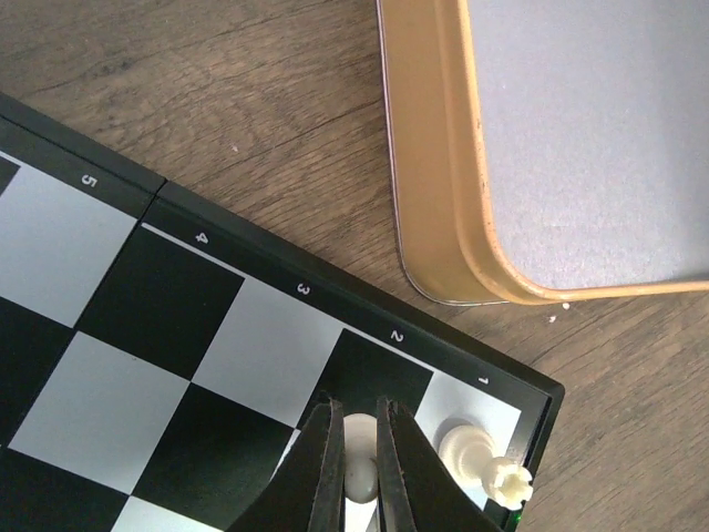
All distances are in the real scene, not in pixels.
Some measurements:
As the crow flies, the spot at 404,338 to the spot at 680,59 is one hundred seventy-five millimetres.
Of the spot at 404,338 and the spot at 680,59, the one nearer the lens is the spot at 404,338.
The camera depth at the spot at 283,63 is one hundred forty-seven millimetres.
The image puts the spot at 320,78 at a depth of one hundred fifty millimetres.
